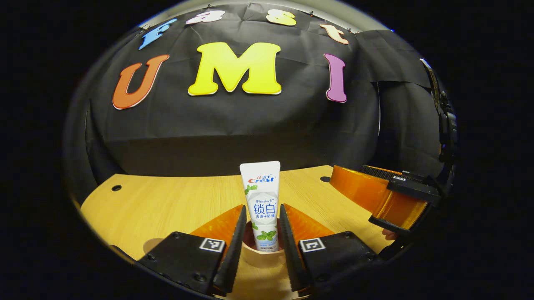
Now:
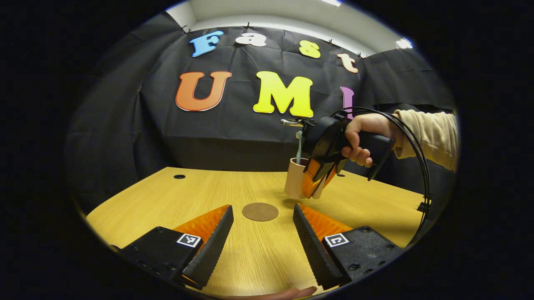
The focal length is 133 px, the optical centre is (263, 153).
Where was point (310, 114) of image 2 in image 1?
[277, 89]
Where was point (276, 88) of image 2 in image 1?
[223, 60]
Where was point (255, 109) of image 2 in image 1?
[191, 92]
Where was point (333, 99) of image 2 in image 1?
[314, 70]
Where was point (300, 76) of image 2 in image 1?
[262, 42]
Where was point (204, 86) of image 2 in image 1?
[138, 77]
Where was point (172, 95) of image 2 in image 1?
[111, 95]
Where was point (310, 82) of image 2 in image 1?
[277, 48]
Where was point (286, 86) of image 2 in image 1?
[238, 55]
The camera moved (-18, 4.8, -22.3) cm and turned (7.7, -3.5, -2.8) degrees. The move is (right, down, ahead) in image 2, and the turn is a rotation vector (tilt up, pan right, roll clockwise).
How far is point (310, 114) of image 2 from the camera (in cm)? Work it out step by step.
In image 1: (277, 89)
Lens distortion: too large to triangulate
Estimated depth ≈ 70.7 cm
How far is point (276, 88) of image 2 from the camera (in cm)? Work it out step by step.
In image 1: (223, 60)
Lens distortion: too large to triangulate
Estimated depth ≈ 65.2 cm
